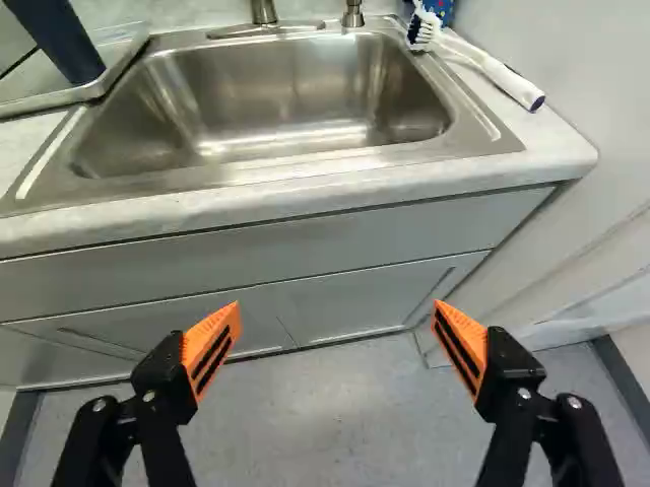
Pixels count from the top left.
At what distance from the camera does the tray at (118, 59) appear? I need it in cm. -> around 41.4 cm
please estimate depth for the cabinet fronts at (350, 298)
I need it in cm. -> around 56.5 cm
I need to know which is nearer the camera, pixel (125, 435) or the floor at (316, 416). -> pixel (125, 435)
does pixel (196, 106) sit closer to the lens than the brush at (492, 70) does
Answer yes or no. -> no
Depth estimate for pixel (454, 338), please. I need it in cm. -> around 14.6 cm
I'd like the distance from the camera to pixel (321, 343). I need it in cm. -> around 90.1 cm
